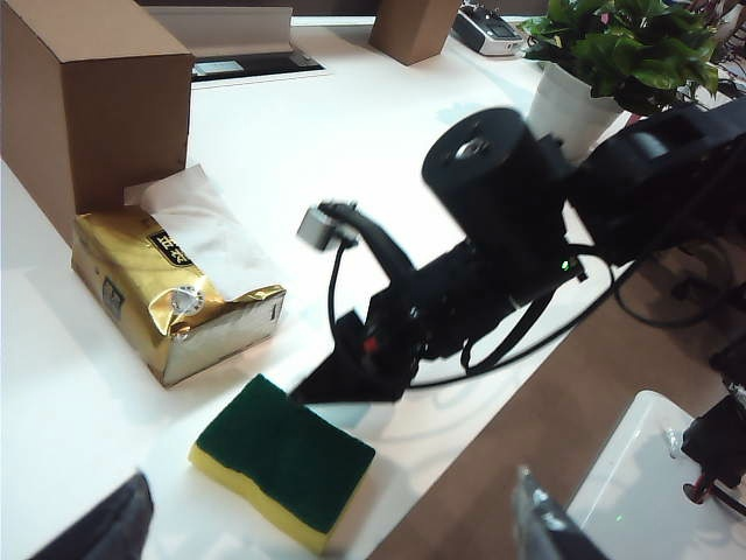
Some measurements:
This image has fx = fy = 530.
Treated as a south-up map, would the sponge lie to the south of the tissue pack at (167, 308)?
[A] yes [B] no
[B]
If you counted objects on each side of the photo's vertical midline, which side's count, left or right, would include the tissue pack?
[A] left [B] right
[A]
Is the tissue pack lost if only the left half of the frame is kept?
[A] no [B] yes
[A]
